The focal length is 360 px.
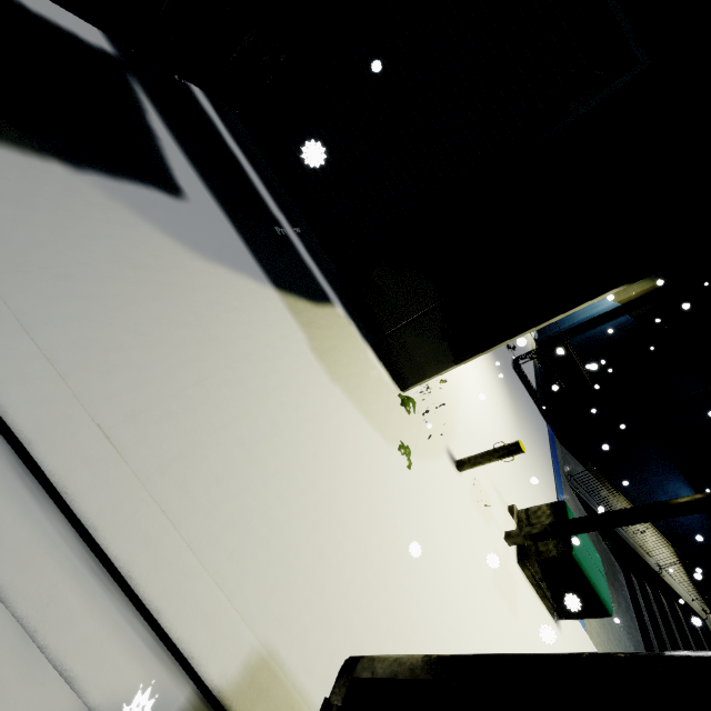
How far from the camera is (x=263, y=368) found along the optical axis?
3787 mm

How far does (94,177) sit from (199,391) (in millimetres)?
2207

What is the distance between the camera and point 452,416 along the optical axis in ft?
24.6

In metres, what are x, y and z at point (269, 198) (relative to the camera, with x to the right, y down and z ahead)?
(-1.33, -2.43, 5.50)

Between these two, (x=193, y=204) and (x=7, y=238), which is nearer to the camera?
(x=7, y=238)

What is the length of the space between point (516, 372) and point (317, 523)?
13.1 metres

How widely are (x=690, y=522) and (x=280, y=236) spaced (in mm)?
19790

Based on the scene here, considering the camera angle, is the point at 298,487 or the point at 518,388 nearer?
the point at 298,487

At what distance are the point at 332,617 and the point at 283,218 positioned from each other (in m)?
5.13

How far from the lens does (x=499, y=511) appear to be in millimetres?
6770

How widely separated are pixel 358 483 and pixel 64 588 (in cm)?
267

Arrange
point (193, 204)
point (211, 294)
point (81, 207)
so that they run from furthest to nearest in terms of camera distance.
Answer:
1. point (193, 204)
2. point (211, 294)
3. point (81, 207)

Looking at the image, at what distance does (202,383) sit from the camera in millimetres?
3162

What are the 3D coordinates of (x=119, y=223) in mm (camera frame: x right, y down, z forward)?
(-2148, -1198, 3234)

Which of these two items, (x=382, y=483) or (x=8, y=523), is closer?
(x=8, y=523)

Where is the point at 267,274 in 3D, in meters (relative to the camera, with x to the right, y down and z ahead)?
(-1.13, -1.03, 4.56)

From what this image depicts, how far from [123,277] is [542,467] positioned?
39.5 ft

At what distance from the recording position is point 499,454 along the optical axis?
19.0 ft

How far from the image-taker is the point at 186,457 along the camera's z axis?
2752 millimetres

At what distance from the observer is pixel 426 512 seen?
4.88 m

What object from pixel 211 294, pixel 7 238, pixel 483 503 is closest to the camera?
pixel 7 238

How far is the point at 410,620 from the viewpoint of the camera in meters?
3.77

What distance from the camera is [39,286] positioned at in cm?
251
